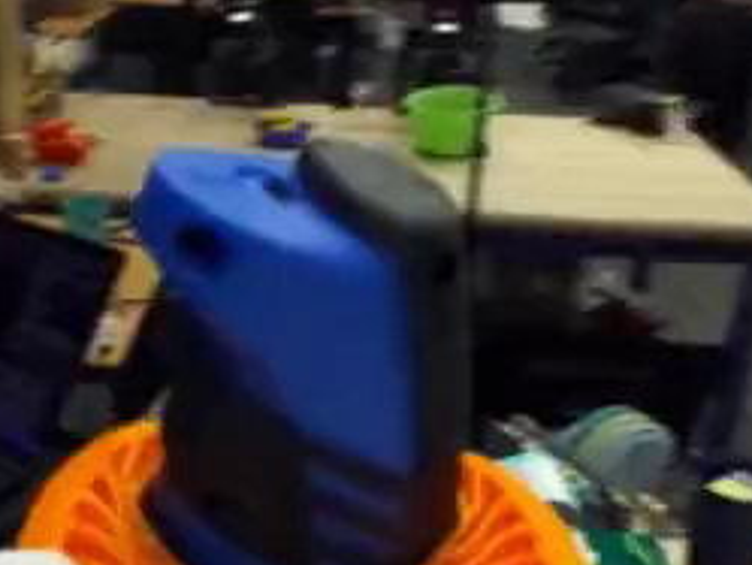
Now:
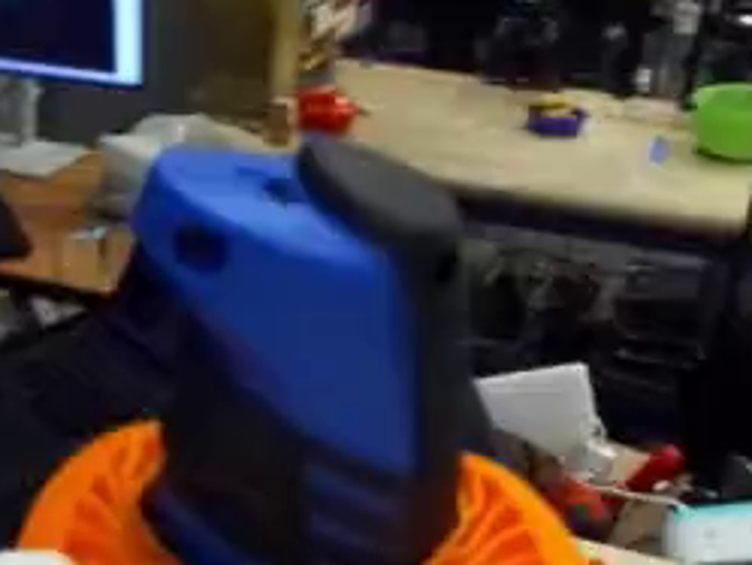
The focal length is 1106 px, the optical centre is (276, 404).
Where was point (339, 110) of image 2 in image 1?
[74, 141]
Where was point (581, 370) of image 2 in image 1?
hidden
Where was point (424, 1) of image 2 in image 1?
[141, 31]
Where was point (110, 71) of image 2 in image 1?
out of view
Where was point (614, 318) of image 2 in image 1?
hidden
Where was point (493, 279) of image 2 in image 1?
hidden
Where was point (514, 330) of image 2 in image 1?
hidden
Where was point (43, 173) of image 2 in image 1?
out of view
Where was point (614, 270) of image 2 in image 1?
hidden
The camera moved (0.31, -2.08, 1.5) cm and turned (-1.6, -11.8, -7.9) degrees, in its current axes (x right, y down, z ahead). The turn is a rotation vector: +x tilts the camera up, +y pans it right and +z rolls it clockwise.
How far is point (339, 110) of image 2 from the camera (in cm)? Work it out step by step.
In image 1: (74, 141)
Lens distortion: small
With the camera's turn undone = (74, 141) rotated by (1.6, 11.8, 7.9) degrees = (342, 102)
Shift in y = 102 − 110 = -8 px, too small to triangulate
Estimated depth ≈ 246.2 cm
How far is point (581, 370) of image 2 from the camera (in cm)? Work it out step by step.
In image 1: hidden, so can't triangulate
Estimated depth ≈ 117.3 cm
